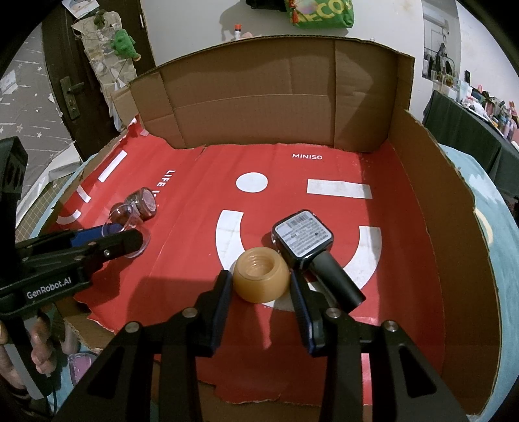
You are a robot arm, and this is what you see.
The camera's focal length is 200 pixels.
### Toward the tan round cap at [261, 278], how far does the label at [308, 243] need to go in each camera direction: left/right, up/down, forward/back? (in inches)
left: 1.2 inches, down: 0.7 inches, back: 0.6 inches

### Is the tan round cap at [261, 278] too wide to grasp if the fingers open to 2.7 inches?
no

